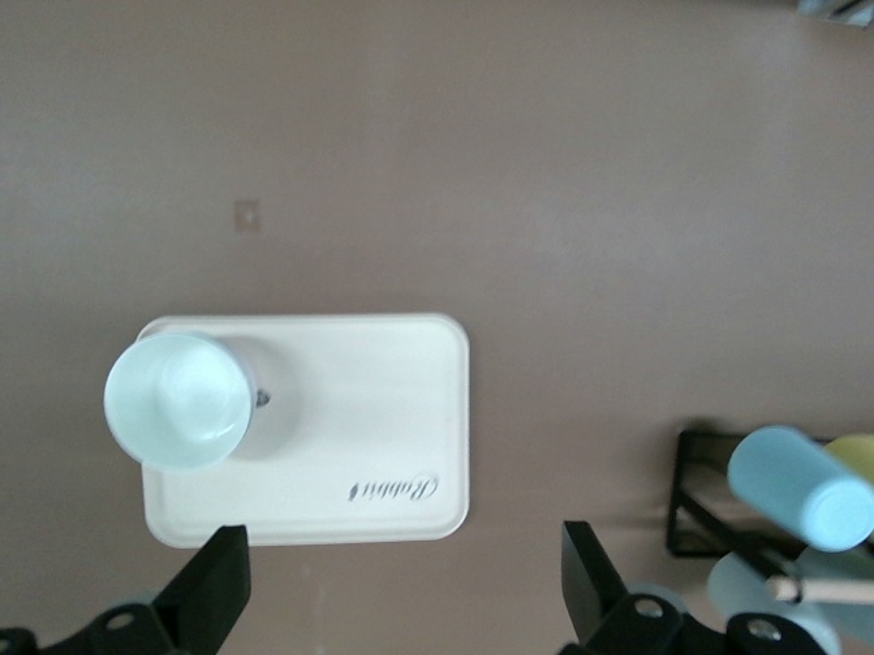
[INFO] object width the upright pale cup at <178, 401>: 12.3 cm.
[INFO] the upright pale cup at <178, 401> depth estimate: 48.2 cm.
